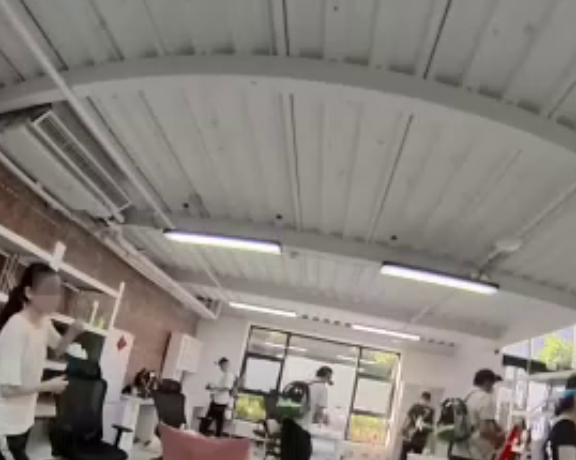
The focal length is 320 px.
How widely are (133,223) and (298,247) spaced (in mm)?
1961

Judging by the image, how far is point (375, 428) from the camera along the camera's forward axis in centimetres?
411.2

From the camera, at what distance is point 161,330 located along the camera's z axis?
541.7cm

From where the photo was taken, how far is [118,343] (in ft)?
11.032

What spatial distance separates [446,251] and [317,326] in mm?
2581

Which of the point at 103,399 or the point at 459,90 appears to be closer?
the point at 459,90

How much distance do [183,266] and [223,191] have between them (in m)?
2.607

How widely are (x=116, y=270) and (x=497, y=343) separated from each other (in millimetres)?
5782

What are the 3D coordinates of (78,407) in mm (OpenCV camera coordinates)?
(-1834, 1337, 2215)

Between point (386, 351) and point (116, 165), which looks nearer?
point (116, 165)

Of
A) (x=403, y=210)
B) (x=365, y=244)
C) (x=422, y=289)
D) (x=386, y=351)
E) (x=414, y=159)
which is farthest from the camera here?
(x=386, y=351)

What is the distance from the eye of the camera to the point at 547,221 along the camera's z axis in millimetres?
2251

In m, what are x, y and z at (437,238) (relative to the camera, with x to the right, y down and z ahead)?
(1.422, 0.021, 2.989)

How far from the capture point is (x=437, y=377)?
4.438 meters

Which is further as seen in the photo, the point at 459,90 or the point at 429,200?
the point at 429,200

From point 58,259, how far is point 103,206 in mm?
771

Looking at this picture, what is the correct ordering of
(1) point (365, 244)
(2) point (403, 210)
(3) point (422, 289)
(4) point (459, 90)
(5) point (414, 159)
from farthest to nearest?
(3) point (422, 289)
(1) point (365, 244)
(2) point (403, 210)
(5) point (414, 159)
(4) point (459, 90)

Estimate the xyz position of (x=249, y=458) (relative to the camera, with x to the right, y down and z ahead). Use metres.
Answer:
(-0.292, 1.464, 1.746)

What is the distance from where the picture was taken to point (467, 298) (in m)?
3.899

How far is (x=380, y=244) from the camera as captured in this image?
132.69 inches

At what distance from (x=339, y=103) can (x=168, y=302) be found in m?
4.798

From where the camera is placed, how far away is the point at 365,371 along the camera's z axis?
4.597 m

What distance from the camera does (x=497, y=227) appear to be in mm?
2569
